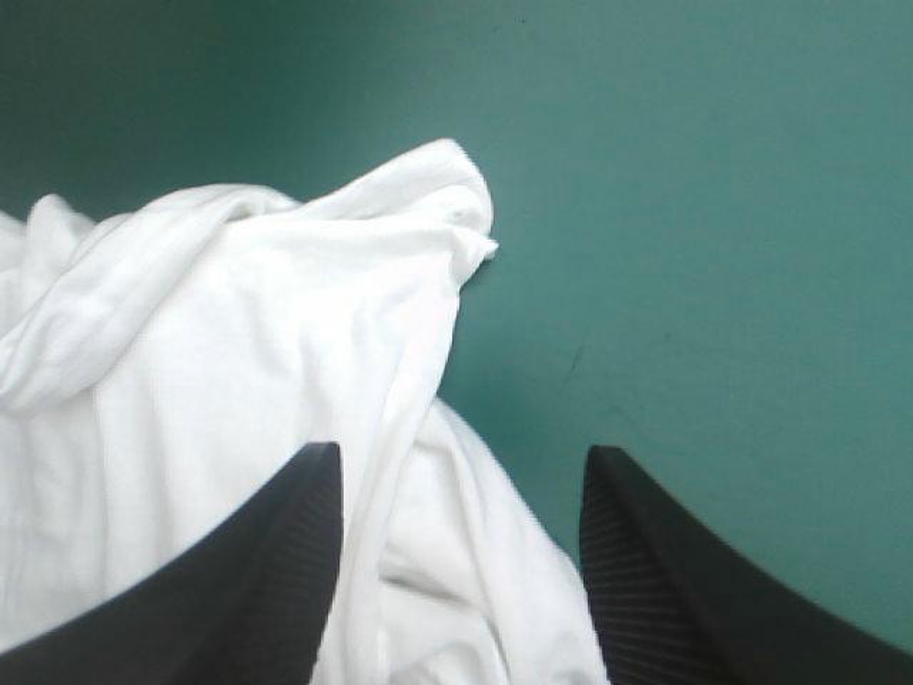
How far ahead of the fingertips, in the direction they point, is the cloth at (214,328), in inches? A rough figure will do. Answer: 6 in
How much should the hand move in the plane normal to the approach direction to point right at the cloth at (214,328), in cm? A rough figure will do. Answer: 10 cm left, then 3 cm down
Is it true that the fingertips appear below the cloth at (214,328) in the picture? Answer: yes
